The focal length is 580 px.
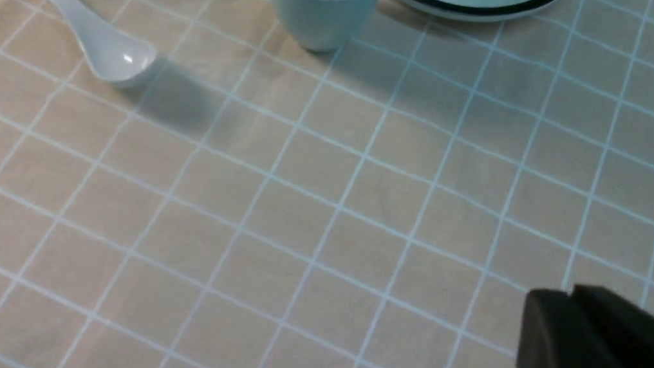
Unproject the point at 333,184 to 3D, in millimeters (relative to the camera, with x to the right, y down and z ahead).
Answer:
(4, 0, 366)

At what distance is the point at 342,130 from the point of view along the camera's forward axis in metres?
0.380

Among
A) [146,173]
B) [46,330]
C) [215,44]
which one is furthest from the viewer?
[215,44]

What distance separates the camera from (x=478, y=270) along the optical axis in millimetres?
351

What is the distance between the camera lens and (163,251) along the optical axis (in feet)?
1.133

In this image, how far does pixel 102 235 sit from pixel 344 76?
18.1 cm

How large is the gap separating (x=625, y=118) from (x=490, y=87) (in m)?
0.096

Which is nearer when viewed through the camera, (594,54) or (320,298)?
(320,298)

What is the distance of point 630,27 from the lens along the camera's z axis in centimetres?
42.2

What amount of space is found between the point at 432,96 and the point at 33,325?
276mm

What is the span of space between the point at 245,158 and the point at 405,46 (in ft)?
0.453

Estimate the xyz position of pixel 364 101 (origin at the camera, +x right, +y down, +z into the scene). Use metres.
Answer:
(0.025, -0.055, 0.388)

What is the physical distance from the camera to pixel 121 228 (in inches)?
13.73

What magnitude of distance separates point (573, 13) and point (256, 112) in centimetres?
24.5

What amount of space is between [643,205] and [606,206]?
0.084ft

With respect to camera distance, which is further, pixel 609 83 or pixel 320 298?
pixel 609 83

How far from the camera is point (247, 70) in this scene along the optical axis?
391mm

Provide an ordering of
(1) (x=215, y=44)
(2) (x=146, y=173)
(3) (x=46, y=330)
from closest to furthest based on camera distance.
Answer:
(3) (x=46, y=330), (2) (x=146, y=173), (1) (x=215, y=44)

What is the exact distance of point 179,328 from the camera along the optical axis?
331 millimetres

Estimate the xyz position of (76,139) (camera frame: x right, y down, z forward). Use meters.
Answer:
(-0.153, -0.027, 0.367)

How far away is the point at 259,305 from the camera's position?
1.107ft

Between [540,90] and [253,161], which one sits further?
[540,90]

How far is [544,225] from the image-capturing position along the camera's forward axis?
1.194 feet
